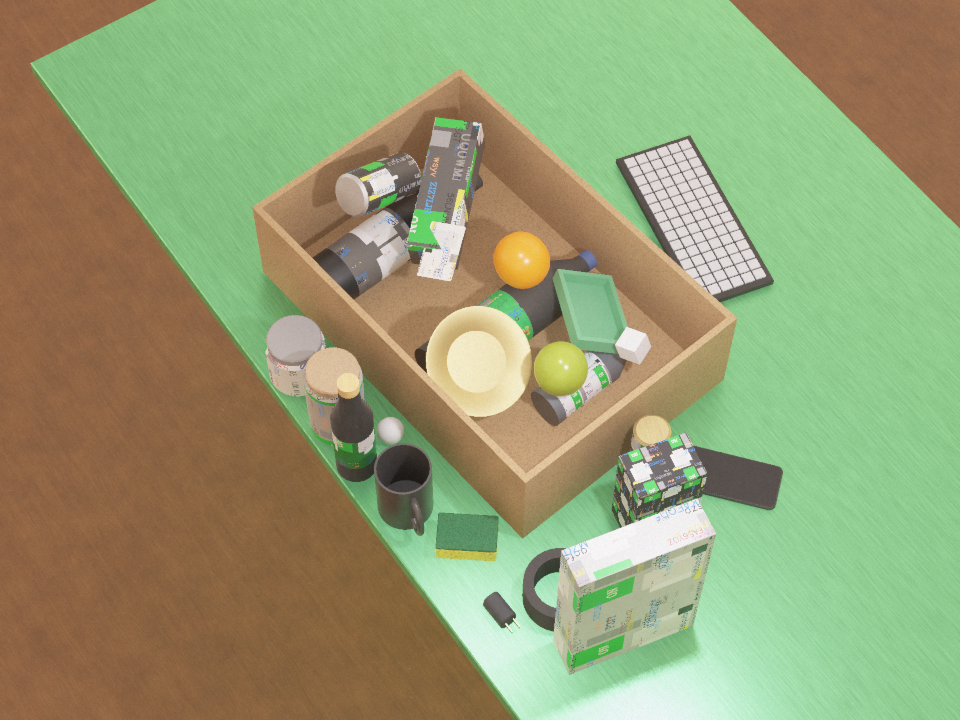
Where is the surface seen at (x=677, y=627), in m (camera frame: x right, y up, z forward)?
(0.270, -0.366, 2.605)

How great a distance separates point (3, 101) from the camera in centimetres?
424.5

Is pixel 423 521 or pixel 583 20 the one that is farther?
pixel 583 20

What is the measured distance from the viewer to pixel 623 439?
2.702 m

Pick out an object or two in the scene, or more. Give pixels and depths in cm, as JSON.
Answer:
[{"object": "sponge", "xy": [467, 536], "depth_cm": 265.6}, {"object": "box", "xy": [657, 479], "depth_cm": 255.9}]

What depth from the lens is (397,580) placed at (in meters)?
3.644

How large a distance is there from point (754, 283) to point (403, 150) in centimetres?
57.7

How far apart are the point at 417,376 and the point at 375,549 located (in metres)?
1.098

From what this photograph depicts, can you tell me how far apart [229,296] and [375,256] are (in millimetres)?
240

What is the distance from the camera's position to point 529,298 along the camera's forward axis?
2.798 m

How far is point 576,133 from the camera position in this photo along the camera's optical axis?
3.068 meters

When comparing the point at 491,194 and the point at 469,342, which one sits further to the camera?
the point at 491,194

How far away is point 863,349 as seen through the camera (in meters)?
2.858

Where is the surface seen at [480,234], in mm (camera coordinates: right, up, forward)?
(1, 195, 2961)

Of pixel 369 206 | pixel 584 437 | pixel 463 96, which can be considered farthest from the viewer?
pixel 463 96

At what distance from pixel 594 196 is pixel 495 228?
0.748 ft

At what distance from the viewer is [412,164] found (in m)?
2.816

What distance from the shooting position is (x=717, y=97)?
122.34 inches
